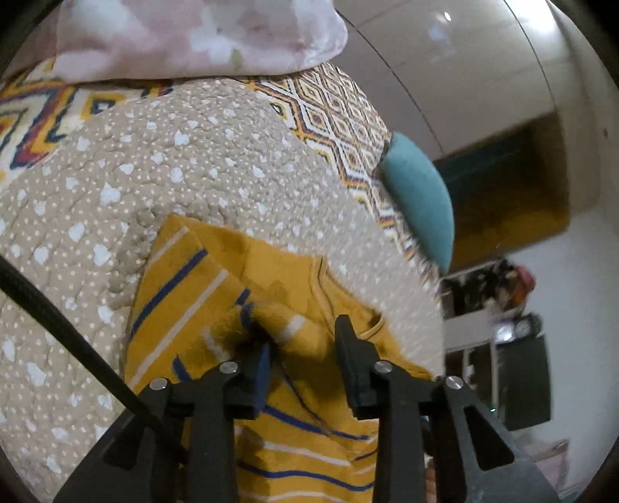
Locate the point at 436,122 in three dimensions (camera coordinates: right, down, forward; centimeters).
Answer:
(104.7, -109.9, 145.4)

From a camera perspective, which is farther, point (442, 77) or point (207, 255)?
point (442, 77)

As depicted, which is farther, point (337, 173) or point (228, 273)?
point (337, 173)

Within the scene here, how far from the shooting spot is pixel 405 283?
47.7 cm

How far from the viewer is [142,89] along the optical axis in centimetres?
16.3

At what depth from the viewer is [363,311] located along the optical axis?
0.31 m

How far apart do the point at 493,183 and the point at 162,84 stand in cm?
352.8

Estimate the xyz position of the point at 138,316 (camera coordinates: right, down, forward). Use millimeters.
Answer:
(-98, 33, 111)

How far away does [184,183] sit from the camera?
0.18 metres

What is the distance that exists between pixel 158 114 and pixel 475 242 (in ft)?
9.68

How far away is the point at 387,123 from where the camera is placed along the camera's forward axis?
1.60m

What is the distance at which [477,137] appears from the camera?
1398 mm

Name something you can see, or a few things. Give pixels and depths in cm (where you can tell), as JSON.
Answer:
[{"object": "beige dotted quilt", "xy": [115, 185], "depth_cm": 13.0}, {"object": "zigzag bedspread", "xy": [332, 104], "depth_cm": 58.1}, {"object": "teal pillow", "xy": [421, 201], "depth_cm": 59.2}, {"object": "striped cuff", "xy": [286, 323], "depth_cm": 10.2}, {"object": "neckline", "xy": [329, 286], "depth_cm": 26.8}, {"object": "black cable", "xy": [58, 325]}]

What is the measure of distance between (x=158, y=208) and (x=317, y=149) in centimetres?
31.3

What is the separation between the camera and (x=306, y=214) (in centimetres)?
30.1

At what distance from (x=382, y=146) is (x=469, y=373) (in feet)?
5.43

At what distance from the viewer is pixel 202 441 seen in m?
0.04

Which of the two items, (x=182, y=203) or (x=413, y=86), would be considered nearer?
(x=182, y=203)
